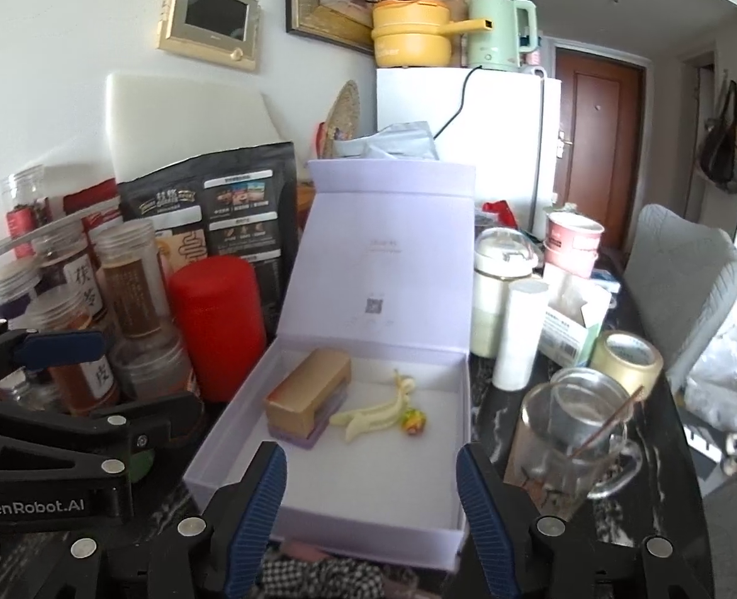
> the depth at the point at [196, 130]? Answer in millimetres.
Maybe 533 millimetres.
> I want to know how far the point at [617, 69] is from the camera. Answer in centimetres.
Its depth is about 259.8 centimetres.
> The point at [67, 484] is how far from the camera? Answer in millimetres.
Maybe 71 millimetres.
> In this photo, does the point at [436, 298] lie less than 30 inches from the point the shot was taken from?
Yes
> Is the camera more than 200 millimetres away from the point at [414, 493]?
Yes
